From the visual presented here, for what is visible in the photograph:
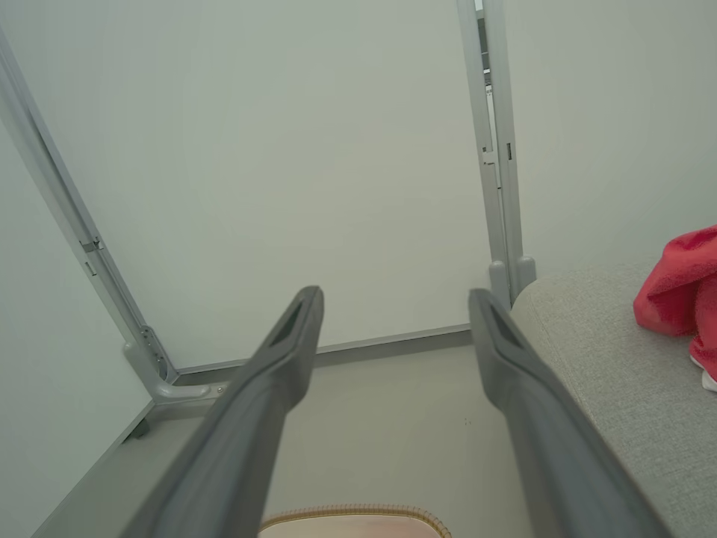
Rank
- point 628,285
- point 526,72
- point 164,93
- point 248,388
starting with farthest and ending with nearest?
point 164,93 > point 526,72 > point 628,285 > point 248,388

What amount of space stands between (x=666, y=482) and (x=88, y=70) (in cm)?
115.1

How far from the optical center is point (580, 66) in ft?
2.221

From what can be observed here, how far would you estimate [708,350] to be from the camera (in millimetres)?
257

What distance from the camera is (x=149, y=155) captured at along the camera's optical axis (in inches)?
34.20

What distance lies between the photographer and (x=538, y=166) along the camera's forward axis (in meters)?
0.758

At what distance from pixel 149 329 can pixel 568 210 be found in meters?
1.132

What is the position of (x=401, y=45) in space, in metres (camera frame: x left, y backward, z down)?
(-0.086, -0.717, -0.445)

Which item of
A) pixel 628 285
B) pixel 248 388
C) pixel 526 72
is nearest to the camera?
pixel 248 388

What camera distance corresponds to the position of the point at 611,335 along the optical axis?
35.8 cm

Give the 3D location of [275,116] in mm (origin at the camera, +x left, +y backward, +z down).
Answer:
(180, -801, -331)

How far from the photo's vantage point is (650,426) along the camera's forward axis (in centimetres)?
26.2

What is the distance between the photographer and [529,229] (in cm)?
81.2

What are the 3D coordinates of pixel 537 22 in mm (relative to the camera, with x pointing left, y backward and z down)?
(-340, -662, -471)

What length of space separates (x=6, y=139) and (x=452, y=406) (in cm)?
108.7

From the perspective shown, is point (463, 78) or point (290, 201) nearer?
point (463, 78)

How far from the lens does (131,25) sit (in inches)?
30.16

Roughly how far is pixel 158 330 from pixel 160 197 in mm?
393

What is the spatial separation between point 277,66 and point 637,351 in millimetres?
791

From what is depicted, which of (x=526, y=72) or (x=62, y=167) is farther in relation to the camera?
(x=62, y=167)

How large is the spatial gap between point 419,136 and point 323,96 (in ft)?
0.716

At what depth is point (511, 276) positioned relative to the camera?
85.8cm

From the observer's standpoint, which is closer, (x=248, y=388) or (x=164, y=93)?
(x=248, y=388)
